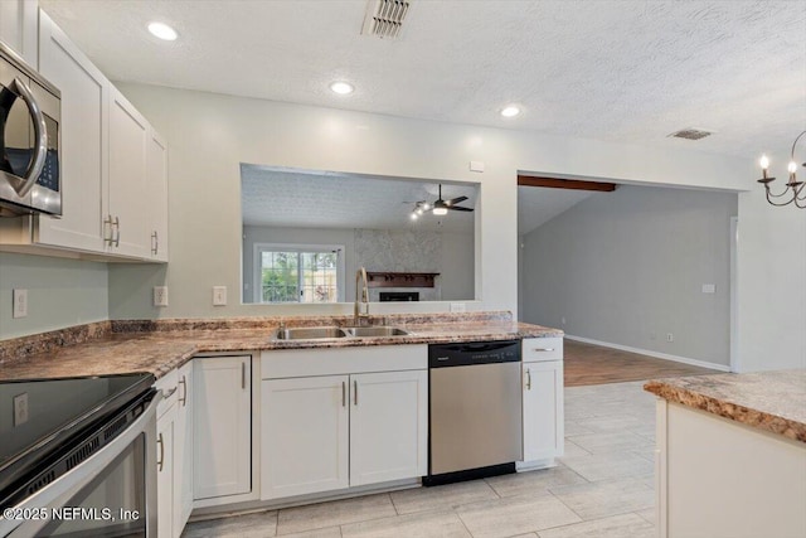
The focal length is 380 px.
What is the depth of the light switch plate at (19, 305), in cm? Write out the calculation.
Endpoints: (19, 288), (19, 318)
True span ~ 12.9 cm
Span in the image = 318 - 288 = 30 px
Depth = focal length * true span / span in the image = 380 * 12.9 / 30 = 163.4 cm
